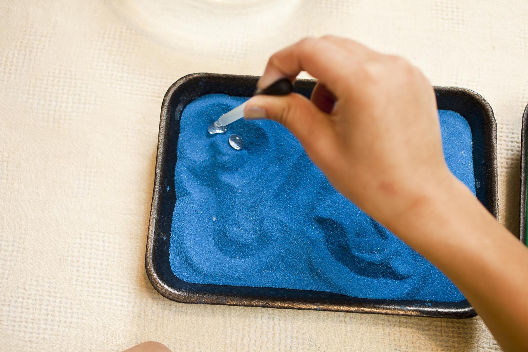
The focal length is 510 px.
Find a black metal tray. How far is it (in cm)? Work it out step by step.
Pixel: (274, 295)
Edges: (150, 213), (496, 194)
Apparent span = √((496 − 150)² + (213 − 194)²) = 347 px
Real span ≈ 24.0 cm
Depth = focal length × real span ÷ apparent span = 510 × 24.0 ÷ 347 = 35.3 cm
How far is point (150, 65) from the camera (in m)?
0.413
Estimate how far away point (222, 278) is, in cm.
34.6
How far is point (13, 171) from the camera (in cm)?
39.7
